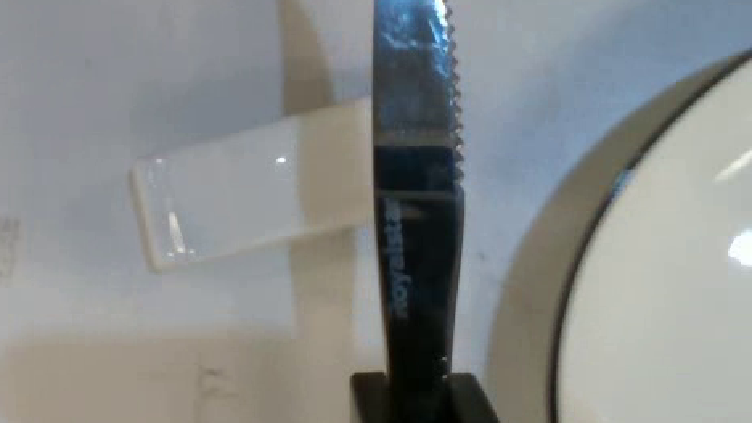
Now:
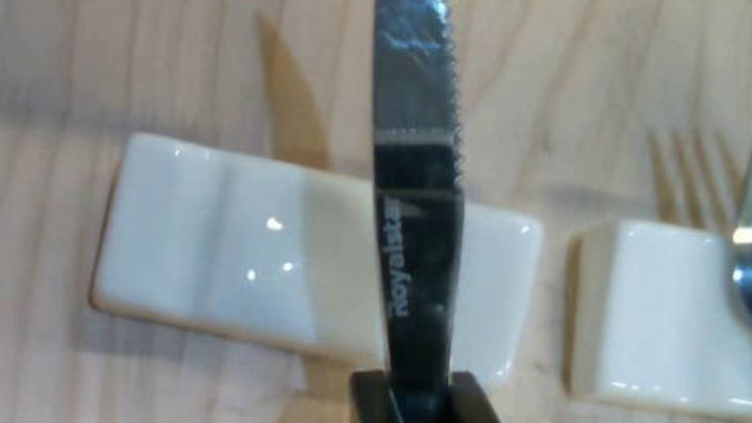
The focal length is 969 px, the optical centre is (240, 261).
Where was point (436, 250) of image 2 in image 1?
moved
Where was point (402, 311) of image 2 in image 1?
moved
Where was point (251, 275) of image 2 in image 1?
out of view
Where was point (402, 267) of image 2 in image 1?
moved
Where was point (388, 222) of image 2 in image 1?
moved
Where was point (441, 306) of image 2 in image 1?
moved
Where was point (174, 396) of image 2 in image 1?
out of view
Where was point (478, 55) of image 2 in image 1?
out of view
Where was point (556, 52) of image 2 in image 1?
out of view
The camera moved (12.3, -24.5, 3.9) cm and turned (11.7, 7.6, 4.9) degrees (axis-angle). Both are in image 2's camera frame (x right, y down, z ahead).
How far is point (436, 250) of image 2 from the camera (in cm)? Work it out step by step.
Same point in image 1: it moved, so can't triangulate
Depth ~ 16.1 cm
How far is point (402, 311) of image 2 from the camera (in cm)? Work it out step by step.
Same point in image 1: it moved, so can't triangulate
Depth ~ 16.5 cm
